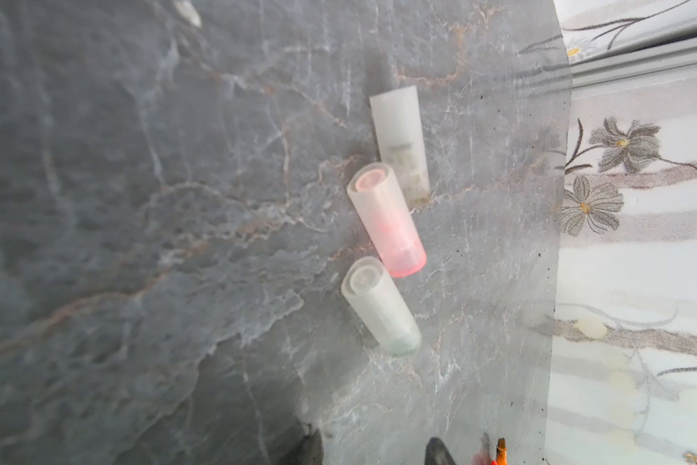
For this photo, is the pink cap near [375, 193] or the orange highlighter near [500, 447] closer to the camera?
the pink cap

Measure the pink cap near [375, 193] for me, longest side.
Estimated 37 mm.

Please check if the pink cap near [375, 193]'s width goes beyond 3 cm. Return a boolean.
False

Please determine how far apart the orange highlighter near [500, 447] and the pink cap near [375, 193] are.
They're about 260 mm apart.

